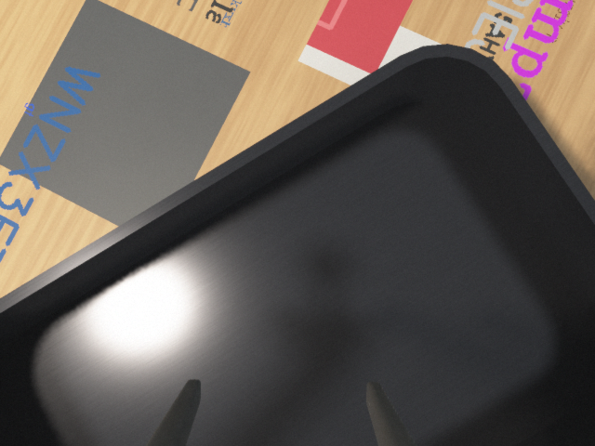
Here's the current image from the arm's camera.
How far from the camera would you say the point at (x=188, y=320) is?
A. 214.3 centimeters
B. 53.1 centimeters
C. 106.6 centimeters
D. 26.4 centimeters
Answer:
D
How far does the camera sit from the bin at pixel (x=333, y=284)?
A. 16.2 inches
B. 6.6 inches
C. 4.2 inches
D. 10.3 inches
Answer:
D
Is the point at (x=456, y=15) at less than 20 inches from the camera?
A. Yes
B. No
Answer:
A
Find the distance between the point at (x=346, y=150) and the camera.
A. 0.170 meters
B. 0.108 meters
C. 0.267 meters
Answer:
C
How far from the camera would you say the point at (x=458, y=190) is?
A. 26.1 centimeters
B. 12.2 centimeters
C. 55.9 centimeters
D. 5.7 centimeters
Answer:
A
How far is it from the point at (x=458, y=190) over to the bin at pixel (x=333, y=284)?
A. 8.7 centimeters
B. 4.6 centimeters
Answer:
A
